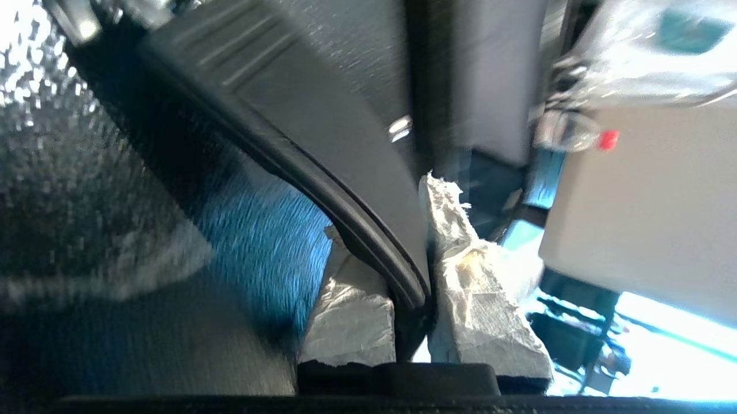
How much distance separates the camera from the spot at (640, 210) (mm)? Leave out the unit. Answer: 693
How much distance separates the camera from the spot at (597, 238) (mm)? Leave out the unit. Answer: 735
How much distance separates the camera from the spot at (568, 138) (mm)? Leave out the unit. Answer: 705
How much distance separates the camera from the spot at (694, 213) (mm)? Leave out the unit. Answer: 647
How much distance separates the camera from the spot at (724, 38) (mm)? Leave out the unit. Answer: 522
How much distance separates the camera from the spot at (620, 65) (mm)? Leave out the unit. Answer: 554
